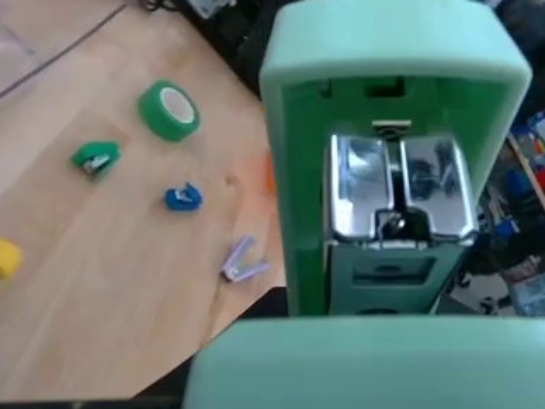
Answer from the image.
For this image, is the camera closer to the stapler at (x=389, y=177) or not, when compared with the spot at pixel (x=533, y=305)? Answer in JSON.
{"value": true}
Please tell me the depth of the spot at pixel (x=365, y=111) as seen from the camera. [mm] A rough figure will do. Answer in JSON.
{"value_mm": 69}
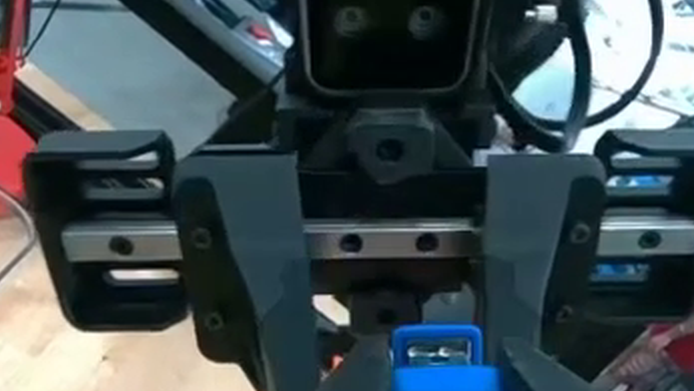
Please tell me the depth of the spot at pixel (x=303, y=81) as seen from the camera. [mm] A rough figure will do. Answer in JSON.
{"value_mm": 177}
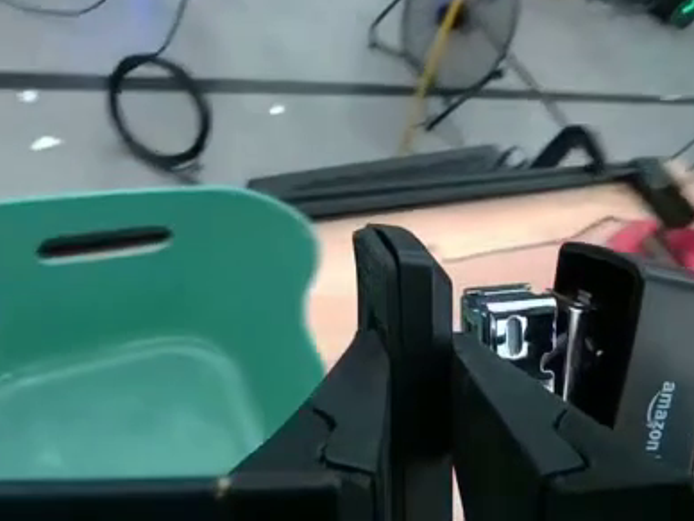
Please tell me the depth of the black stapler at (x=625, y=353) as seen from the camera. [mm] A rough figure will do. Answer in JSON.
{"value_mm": 130}
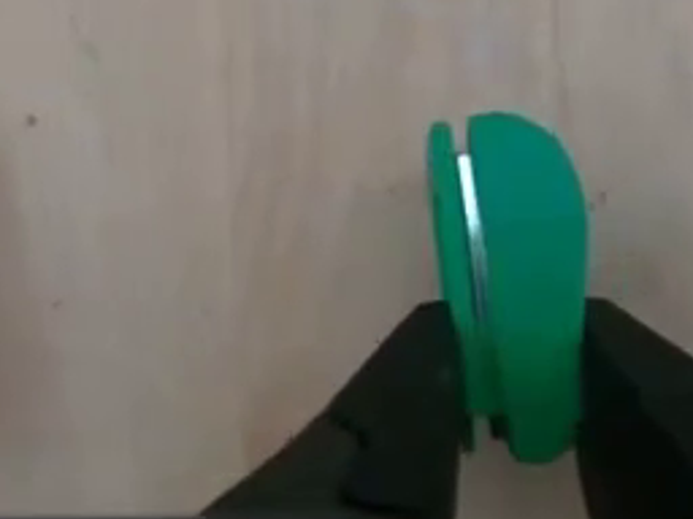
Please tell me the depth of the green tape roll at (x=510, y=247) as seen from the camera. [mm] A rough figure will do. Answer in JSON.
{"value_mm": 93}
